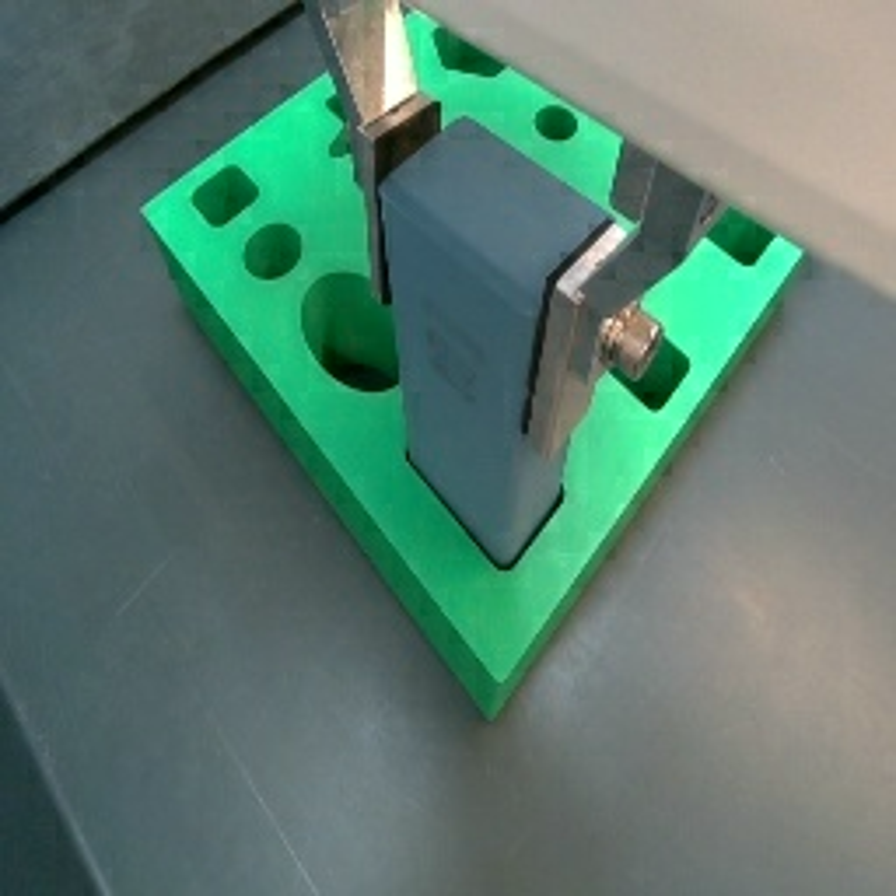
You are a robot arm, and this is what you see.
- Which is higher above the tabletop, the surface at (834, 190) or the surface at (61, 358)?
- The surface at (834, 190)
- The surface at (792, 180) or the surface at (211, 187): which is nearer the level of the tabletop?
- The surface at (211, 187)
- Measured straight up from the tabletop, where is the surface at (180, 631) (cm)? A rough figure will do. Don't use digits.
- Zero centimetres
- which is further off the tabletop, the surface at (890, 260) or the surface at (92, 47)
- The surface at (890, 260)
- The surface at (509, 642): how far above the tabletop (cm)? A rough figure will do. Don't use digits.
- Five centimetres
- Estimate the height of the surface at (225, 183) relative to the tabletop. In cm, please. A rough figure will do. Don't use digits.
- Five centimetres
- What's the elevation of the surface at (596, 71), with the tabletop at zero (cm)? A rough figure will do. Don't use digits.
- Eighteen centimetres
